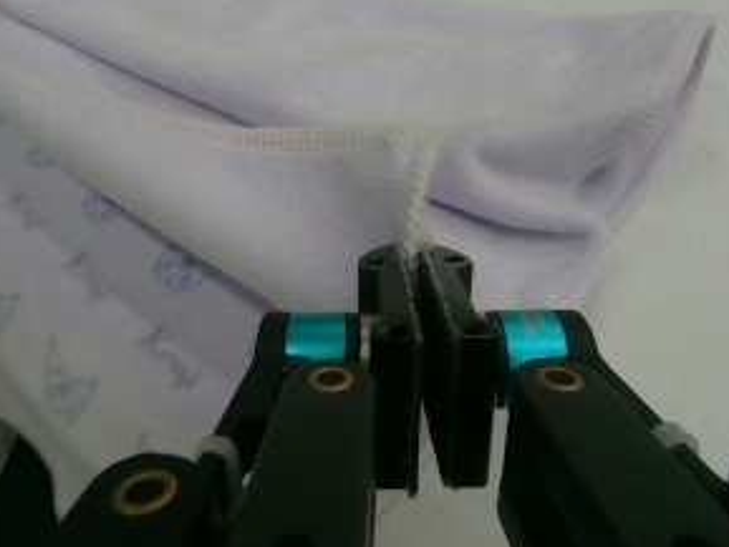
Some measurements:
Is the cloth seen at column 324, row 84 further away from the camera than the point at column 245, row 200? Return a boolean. true
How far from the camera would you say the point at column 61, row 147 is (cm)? From where the picture was taken, the point at column 61, row 147 is about 18.8 centimeters away.
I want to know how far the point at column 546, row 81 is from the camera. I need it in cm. The camera sees the point at column 546, row 81 at a depth of 21.0 centimeters.
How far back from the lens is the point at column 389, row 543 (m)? In camera coordinates, the point at column 389, row 543 has a depth of 0.135 meters.
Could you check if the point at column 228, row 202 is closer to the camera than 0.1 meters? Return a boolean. false
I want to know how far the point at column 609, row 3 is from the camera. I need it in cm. From the viewpoint of this photo, the point at column 609, row 3 is 26.9 centimeters away.
